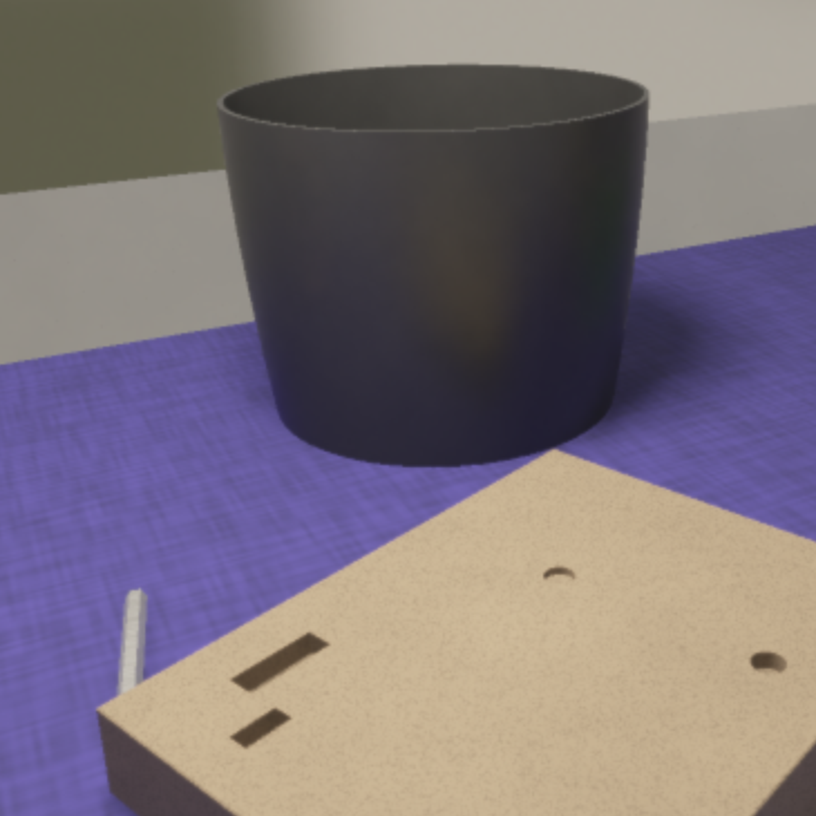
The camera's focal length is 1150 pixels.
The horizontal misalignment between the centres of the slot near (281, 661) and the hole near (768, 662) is 0.15 metres.
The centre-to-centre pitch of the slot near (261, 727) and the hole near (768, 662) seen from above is 0.15 metres.
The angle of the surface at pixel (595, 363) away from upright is 8 degrees.
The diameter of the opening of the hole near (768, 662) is 0.01 metres.
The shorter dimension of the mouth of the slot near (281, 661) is 0.01 metres.
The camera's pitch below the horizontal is 24 degrees.
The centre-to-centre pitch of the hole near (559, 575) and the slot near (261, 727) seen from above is 0.12 metres.
